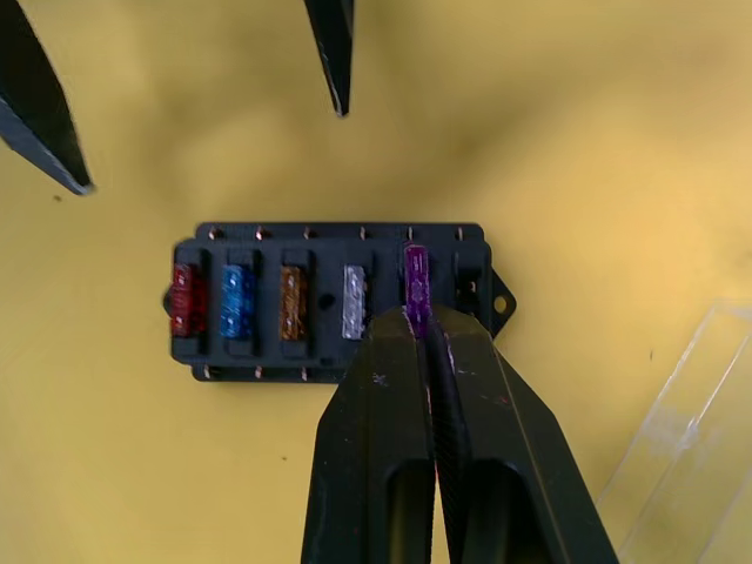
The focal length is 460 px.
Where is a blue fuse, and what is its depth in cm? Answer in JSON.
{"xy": [239, 281], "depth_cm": 13.4}
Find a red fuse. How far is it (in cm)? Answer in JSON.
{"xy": [189, 290], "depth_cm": 13.4}
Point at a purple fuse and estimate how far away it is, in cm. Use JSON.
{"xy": [416, 255], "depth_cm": 10.9}
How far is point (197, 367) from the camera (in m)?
0.138
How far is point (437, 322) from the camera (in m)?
0.085
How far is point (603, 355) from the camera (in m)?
0.143
